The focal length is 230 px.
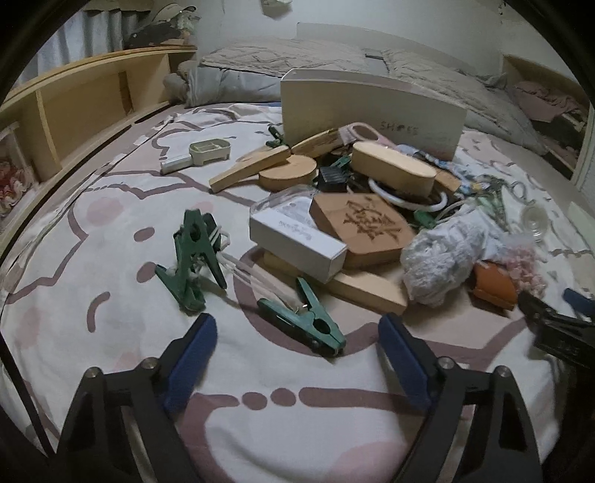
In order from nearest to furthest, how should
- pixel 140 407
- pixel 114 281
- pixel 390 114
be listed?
pixel 140 407, pixel 114 281, pixel 390 114

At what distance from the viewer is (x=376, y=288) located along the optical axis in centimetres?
13.1

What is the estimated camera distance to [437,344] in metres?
0.11

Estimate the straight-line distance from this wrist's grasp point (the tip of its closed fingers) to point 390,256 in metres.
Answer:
0.07

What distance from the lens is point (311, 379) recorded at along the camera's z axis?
0.328 ft

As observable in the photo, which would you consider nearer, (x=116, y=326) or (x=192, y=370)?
(x=192, y=370)

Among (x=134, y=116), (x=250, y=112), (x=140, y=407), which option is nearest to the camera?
(x=140, y=407)

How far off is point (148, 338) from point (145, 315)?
17mm

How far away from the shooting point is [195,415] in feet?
0.26

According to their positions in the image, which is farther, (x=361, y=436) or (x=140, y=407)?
(x=361, y=436)

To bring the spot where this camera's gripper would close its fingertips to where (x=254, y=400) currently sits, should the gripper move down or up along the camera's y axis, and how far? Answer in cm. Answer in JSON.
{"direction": "down", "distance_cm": 3.3}

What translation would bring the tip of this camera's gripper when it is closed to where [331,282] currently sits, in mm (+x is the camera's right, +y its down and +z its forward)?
(22, -18, 6)

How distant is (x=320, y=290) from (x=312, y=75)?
0.53 metres

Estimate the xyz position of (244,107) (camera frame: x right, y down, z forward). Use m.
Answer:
(-0.125, -0.356, 0.461)

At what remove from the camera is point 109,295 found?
0.12 m

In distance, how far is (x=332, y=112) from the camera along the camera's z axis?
11.12 inches

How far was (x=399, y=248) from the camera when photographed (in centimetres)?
14.7

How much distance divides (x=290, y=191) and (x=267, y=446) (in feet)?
0.66

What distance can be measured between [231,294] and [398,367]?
10.3cm

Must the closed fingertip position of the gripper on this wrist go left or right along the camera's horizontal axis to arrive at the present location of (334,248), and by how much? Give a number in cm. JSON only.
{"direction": "right", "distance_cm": 2.2}

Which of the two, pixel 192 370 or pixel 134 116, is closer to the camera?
pixel 192 370

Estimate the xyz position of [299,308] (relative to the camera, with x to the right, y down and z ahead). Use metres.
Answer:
(0.002, 0.031, 0.128)

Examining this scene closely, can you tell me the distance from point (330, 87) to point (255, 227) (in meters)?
0.25

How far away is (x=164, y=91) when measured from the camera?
2.349 feet

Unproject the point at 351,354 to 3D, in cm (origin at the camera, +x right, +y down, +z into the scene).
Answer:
(3.0, 5.3, 11.2)

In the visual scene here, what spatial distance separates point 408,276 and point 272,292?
82 millimetres

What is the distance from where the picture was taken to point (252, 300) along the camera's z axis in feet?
0.44
